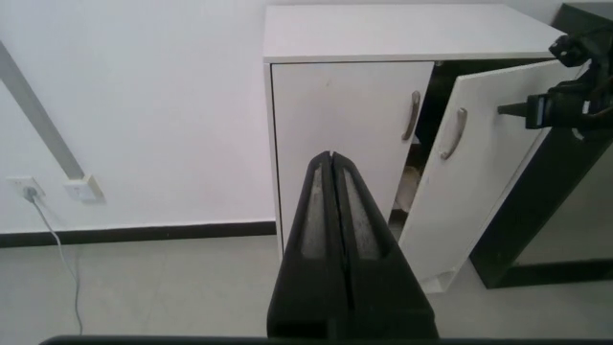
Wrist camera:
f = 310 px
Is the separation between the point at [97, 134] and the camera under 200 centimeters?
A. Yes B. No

A.

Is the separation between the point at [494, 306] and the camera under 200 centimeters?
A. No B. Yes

B.

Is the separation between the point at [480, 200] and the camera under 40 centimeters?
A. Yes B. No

B.

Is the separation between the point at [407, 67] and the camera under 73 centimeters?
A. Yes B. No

A.

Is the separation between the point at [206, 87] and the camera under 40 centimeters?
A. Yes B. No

B.

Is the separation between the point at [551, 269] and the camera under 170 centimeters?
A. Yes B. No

A.

